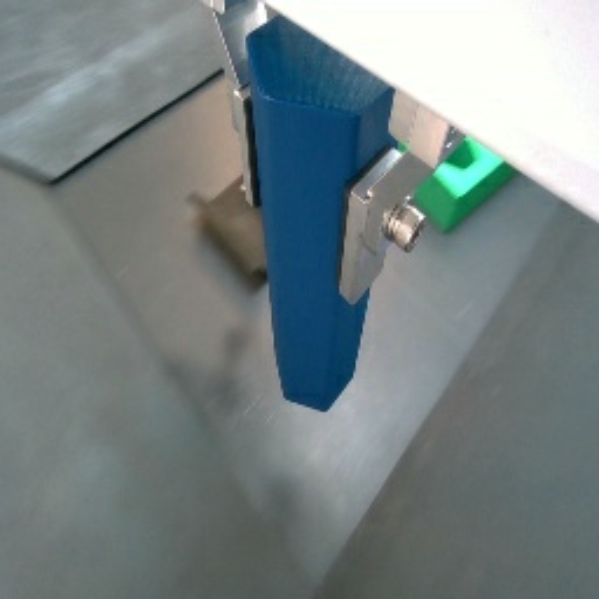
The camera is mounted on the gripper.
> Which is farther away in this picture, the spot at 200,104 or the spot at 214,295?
spot at 200,104
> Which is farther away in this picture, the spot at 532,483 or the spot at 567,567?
spot at 532,483
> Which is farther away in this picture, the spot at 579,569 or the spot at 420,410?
spot at 420,410
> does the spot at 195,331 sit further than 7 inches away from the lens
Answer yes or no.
yes
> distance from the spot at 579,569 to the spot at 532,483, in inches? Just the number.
2.0
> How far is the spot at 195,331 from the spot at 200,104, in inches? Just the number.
12.1
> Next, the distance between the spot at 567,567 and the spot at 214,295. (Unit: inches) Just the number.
13.9
